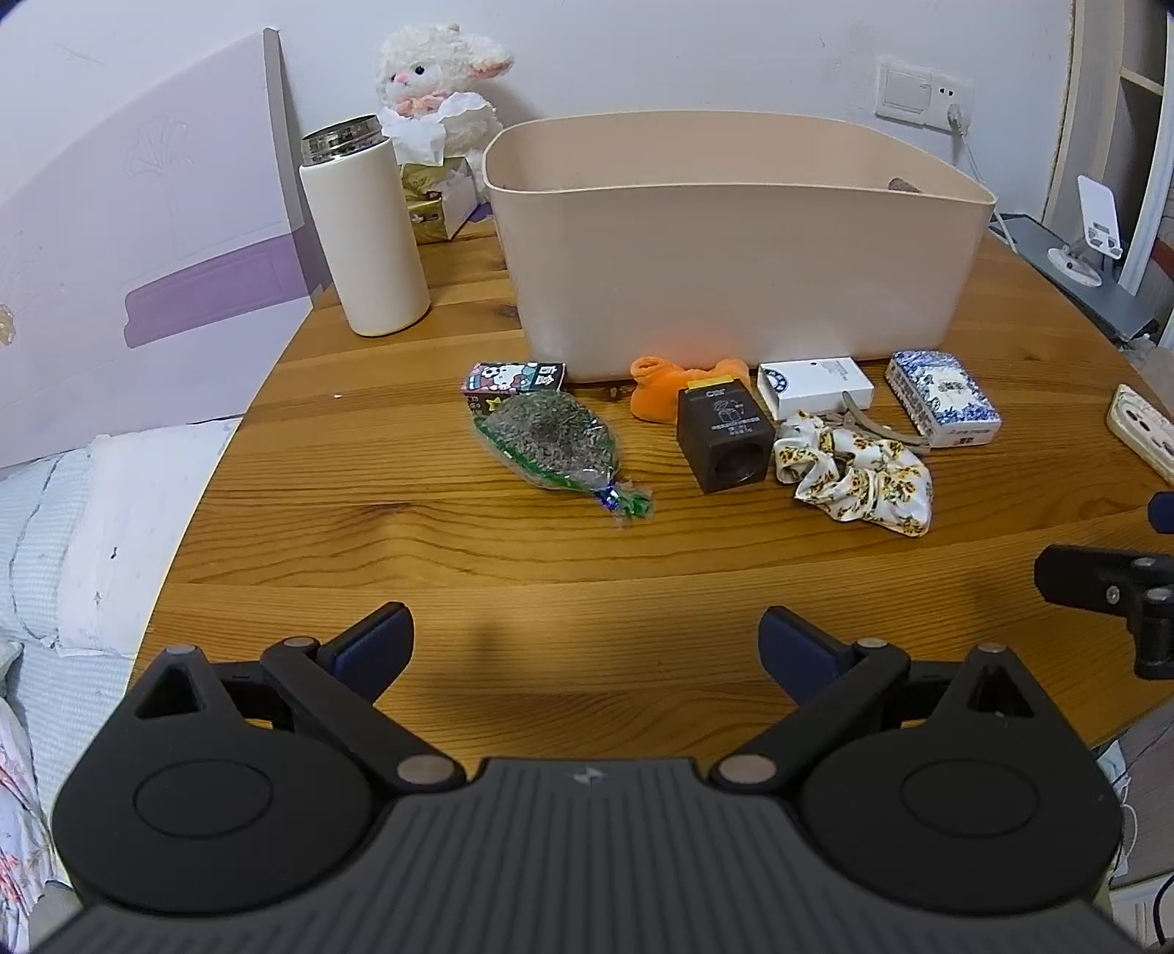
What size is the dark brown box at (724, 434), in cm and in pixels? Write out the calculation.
Actual size ≈ 4.7 cm
Edge pixels: (713, 384), (737, 486)
Size in the image = √((737 − 713)² + (486 − 384)²) = 105 px
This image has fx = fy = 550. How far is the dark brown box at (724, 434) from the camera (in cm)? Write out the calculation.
Distance from the camera = focal length × actual size / size in the image = 550 × 4.7 / 105 = 24.6 cm
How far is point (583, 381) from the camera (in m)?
0.291
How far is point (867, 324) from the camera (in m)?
0.267
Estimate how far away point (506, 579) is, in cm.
22.2
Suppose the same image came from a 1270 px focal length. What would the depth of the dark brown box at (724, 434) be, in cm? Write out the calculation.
Distance from the camera = focal length × actual size / size in the image = 1270 × 4.7 / 105 = 56.8 cm
